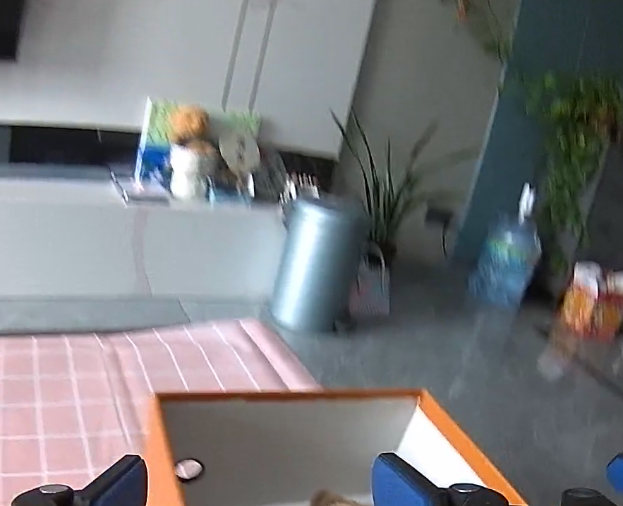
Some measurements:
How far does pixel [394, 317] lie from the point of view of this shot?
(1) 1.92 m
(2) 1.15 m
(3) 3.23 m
(1)
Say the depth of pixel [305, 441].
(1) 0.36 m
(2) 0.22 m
(1)
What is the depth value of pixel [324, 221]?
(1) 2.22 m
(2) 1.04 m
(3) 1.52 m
(3)
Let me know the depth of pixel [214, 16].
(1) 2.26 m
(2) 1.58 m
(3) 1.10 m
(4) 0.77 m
(2)
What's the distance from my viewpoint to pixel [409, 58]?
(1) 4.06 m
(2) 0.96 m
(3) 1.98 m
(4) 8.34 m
(3)
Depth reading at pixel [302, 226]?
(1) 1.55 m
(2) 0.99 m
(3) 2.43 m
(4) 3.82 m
(1)
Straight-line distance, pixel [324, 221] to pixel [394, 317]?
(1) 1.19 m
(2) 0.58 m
(2)
